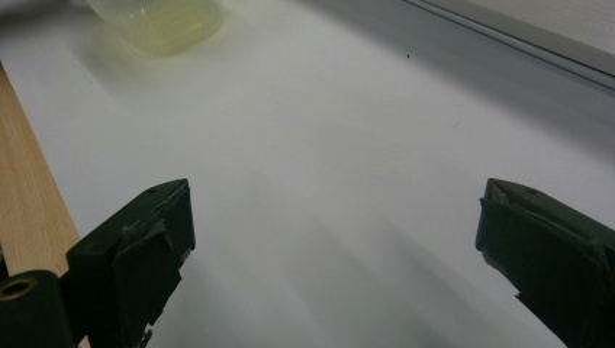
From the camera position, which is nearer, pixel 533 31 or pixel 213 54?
pixel 533 31

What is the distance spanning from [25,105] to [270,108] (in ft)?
0.55

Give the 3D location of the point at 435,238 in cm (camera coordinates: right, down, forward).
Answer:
(5.4, 2.7, 13.1)

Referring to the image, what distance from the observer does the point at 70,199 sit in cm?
16.2

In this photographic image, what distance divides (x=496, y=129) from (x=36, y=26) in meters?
0.34

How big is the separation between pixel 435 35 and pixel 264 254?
166 millimetres

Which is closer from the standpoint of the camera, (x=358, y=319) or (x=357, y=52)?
(x=358, y=319)

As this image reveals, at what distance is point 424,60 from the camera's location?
18.5 centimetres

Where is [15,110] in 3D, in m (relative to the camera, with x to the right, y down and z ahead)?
(-0.209, -0.045, 0.225)

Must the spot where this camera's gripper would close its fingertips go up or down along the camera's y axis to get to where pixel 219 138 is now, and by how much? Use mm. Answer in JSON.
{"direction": "up", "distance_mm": 26}

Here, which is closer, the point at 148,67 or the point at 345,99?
the point at 345,99

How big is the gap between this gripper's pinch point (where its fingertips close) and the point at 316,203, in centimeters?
3.5

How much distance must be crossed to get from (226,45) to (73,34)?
0.436 ft

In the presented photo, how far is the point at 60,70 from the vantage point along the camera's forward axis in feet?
0.73

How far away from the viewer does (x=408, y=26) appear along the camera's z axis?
0.20m

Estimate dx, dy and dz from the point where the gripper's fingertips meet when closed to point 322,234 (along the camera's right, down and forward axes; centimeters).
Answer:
(-0.2, 2.0, 2.6)

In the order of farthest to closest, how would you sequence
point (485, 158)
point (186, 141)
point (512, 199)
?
1. point (186, 141)
2. point (485, 158)
3. point (512, 199)

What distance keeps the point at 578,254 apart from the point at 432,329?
69 mm

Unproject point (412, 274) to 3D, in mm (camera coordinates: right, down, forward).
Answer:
(42, 40, 125)

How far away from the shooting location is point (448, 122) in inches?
6.31

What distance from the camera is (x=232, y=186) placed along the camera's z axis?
156 mm

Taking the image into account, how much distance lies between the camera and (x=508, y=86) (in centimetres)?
16.7

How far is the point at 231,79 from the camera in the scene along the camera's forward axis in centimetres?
19.7

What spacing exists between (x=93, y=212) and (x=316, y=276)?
0.383 feet

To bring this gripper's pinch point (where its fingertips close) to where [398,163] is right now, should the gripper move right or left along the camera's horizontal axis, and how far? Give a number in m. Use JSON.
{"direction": "right", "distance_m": 0.035}

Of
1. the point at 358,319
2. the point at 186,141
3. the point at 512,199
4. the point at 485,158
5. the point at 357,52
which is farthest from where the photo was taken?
the point at 357,52

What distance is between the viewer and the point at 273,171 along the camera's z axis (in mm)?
158
